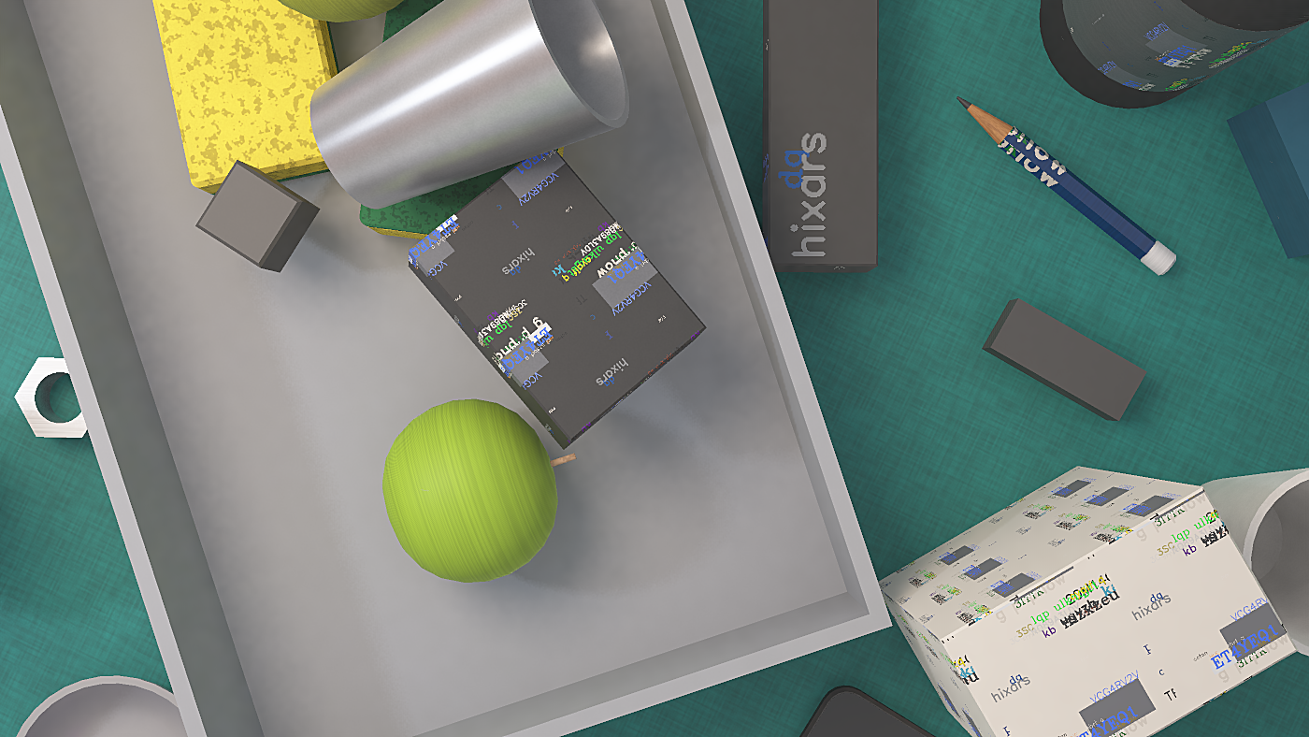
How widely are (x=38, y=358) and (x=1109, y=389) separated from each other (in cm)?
43.3

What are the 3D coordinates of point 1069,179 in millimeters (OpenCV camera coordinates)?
(170, -78, 694)

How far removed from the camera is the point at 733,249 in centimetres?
69.9

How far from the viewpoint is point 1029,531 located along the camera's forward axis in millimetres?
626

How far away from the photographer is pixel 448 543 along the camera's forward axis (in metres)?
0.633

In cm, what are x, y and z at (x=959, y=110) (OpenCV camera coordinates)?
(12.7, -10.7, 70.5)

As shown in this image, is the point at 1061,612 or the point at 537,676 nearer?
the point at 1061,612

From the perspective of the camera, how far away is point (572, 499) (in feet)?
2.294

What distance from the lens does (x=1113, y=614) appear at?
21.27 inches

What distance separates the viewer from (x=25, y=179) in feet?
2.068

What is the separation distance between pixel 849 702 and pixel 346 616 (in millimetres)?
210

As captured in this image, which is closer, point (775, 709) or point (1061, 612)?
point (1061, 612)

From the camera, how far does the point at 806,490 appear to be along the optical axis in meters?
0.699

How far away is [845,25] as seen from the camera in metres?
0.668

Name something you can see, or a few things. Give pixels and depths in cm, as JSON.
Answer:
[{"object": "block", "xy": [257, 217], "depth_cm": 64.2}, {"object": "box", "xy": [554, 295], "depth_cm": 62.6}]

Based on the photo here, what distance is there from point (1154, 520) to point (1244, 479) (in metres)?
0.129

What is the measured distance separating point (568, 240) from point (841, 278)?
0.133 metres
